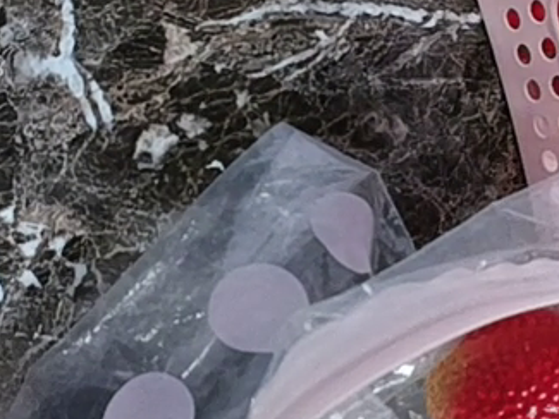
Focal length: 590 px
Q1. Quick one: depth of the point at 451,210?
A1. 23.6 cm

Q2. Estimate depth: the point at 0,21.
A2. 17.8 cm

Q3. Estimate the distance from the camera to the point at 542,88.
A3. 21.2 cm

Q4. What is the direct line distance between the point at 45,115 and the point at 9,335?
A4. 7.7 cm

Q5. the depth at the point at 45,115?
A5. 18.6 cm

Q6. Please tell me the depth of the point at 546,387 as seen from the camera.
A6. 10.8 cm

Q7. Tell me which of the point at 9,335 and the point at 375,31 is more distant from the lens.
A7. the point at 375,31

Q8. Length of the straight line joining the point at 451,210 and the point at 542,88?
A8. 6.2 cm

